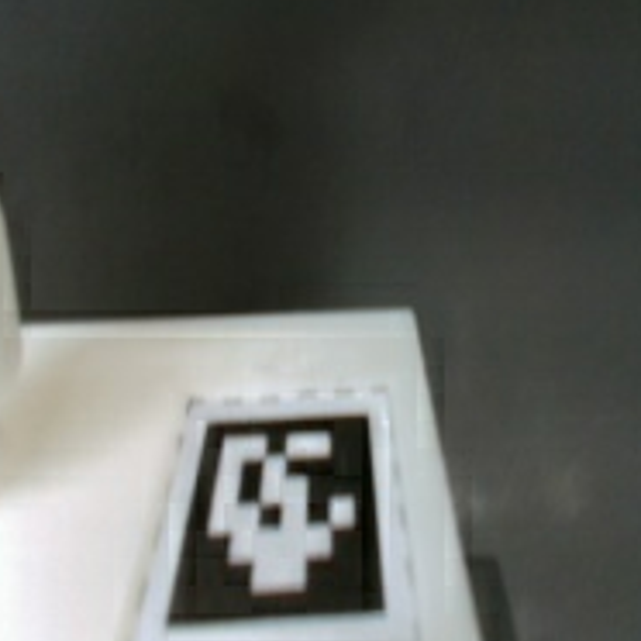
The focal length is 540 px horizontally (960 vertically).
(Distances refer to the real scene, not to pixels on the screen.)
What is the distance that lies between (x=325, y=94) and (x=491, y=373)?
6.2cm

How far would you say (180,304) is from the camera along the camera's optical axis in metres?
0.146

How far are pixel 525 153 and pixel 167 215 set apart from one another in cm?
9.1

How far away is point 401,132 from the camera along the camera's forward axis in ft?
0.442

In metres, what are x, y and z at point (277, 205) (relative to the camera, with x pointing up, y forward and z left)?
(0.017, 0.139, 0.011)

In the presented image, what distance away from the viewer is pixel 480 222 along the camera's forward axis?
139 mm

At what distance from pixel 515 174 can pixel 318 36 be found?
53 millimetres

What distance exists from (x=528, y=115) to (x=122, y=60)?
9.9cm

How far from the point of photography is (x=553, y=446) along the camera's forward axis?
0.153 meters

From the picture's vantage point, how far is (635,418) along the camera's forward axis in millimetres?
150

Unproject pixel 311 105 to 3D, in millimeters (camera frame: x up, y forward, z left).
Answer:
(30, 134, 2)

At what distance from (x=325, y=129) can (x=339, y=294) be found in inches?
0.99

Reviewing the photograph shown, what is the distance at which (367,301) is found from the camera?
144 mm

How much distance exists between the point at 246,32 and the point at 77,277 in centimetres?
5.8

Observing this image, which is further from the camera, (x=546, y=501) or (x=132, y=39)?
(x=546, y=501)

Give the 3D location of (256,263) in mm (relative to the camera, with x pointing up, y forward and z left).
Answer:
(8, 143, 17)

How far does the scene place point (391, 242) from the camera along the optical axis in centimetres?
14.1

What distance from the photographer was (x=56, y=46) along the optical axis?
5.19 inches

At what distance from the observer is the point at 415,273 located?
14.3 cm

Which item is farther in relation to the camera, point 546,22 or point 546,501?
point 546,501
